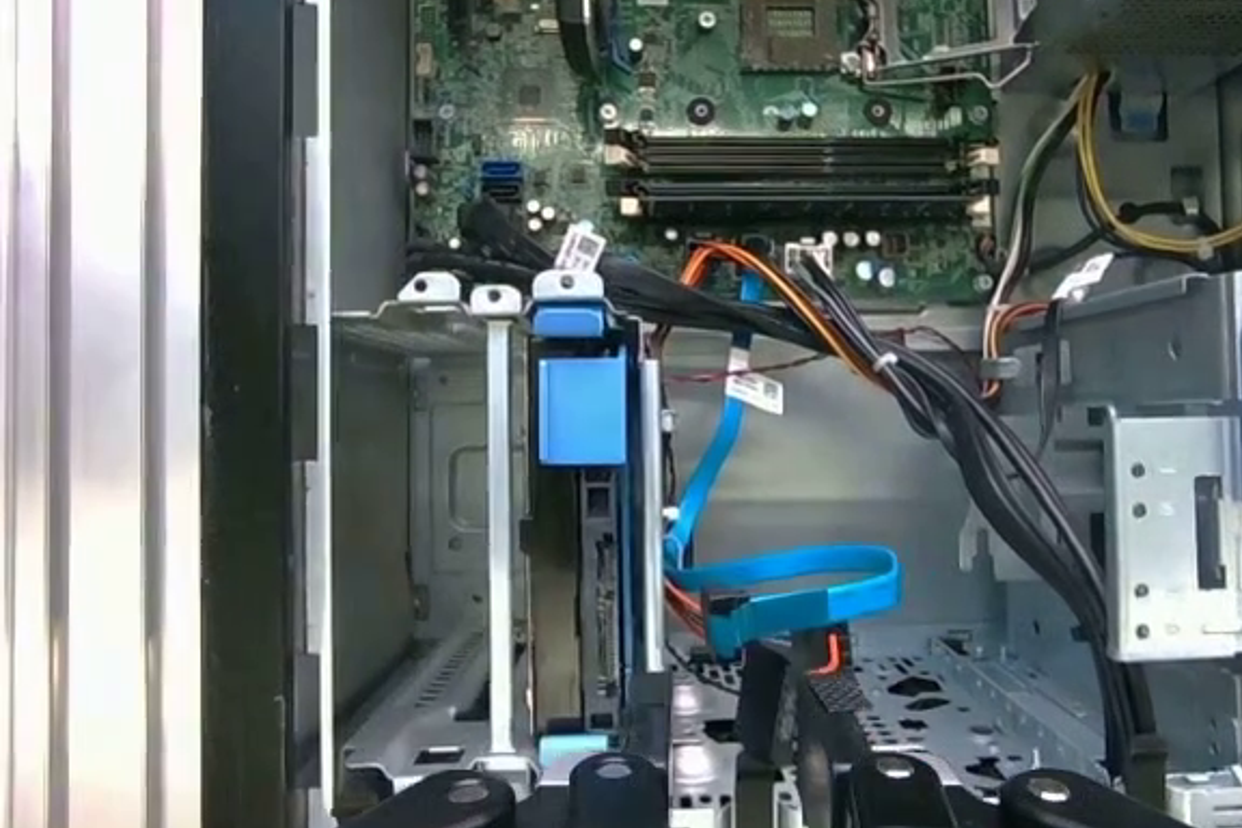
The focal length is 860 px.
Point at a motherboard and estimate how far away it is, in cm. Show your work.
Location: (678, 50)
Endpoints: (414, 74), (998, 82)
Size in pixels = √((998 - 414)² + (82 - 74)²) = 584 px
Actual size ≈ 24.1 cm
Depth = focal length · actual size / size in pixels = 860 · 24.1 / 584 = 35.5 cm
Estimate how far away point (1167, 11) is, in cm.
30.0
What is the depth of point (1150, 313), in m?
0.253
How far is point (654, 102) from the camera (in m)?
0.357
